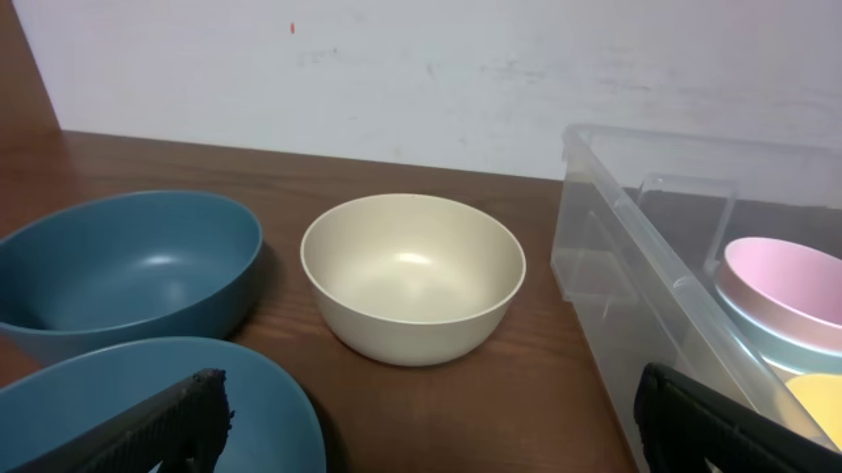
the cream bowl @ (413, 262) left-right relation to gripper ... left
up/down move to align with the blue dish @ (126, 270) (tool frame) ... down by 4.3 inches
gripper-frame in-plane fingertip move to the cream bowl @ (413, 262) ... left by 0.4 inches, down by 4.9 inches
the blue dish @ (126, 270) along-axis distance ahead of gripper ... 9.3 inches
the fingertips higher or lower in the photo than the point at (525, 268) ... lower
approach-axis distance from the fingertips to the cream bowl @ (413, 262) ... 10.9 inches
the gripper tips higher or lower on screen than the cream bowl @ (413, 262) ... lower
